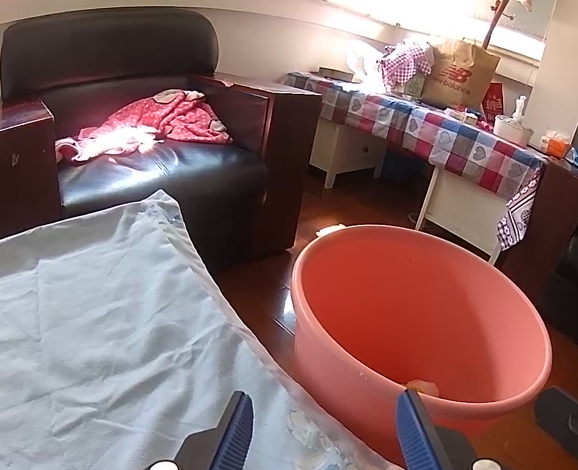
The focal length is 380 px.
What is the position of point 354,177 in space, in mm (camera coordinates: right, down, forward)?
(364, -332, 2108)

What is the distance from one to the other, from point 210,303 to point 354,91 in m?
1.55

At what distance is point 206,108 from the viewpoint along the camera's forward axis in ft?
3.93

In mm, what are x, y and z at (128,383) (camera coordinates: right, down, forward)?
(-110, 94, 222)

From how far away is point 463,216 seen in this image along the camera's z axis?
4.686 ft

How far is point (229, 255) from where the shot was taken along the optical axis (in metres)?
1.10

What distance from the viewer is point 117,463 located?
0.17m

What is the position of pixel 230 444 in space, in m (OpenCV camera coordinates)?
(-0.016, 0.053, 0.085)

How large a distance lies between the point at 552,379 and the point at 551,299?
1.088ft

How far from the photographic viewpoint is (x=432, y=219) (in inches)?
60.78

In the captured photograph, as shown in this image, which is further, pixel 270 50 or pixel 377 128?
pixel 270 50

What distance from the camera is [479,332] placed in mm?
348

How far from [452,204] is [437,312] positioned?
1202 mm

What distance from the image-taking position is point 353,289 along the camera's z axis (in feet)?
1.24

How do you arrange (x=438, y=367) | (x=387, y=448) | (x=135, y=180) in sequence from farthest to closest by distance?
(x=135, y=180) → (x=438, y=367) → (x=387, y=448)

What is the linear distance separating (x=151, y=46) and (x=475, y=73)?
1.40 m

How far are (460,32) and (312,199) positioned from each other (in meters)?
1.35

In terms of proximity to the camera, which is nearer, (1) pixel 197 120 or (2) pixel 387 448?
(2) pixel 387 448

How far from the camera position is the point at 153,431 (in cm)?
19.3

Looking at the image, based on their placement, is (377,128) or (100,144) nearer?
(100,144)

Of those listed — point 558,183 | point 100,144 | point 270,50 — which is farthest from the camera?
point 270,50

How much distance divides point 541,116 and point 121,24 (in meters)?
1.83

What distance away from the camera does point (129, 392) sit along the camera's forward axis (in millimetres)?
216
